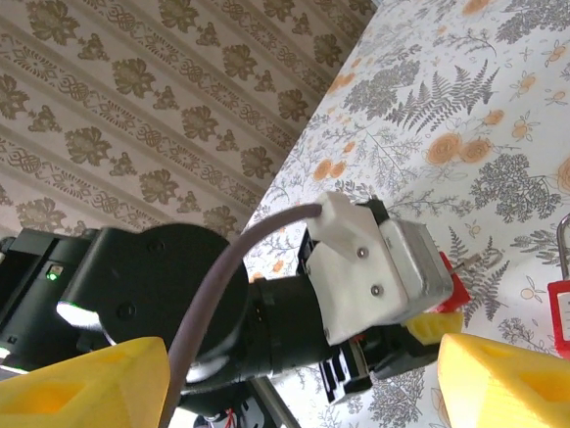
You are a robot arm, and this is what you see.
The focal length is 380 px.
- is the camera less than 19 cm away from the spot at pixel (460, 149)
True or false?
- False.
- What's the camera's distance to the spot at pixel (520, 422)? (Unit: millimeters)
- 61 mm.
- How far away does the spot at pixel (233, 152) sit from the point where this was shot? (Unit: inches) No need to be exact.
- 30 in.
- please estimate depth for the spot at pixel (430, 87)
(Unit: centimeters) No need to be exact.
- 48 cm.
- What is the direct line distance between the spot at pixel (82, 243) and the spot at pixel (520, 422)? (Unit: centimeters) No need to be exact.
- 22 cm.
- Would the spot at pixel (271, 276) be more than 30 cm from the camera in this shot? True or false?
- True.
